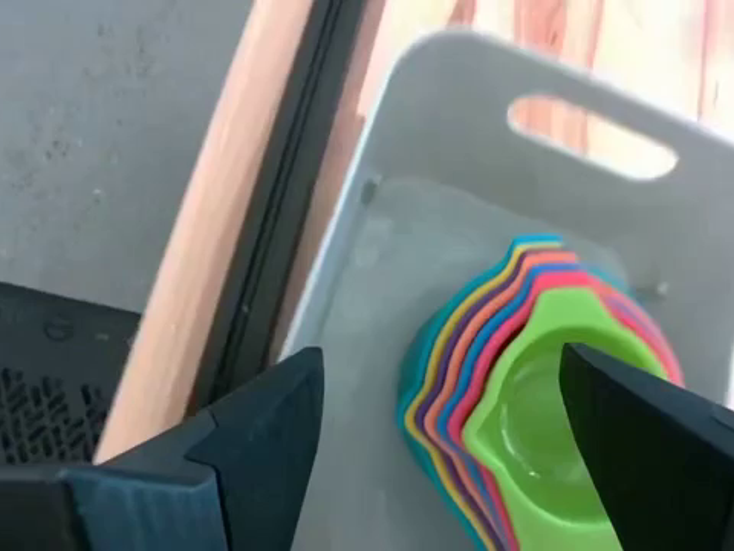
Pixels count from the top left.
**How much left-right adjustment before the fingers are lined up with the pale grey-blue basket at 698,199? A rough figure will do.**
9 centimetres to the right

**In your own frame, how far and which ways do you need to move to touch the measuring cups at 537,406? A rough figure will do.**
3 centimetres to the right / 2 centimetres down / 2 centimetres forward

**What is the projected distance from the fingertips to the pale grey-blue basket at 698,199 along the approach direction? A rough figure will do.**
7 centimetres

